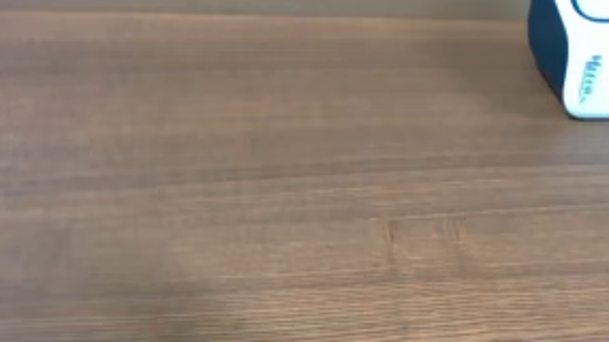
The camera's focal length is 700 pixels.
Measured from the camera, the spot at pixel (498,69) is 53 cm away.
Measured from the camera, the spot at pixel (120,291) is 34 cm away.
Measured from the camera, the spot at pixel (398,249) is 36 cm away.
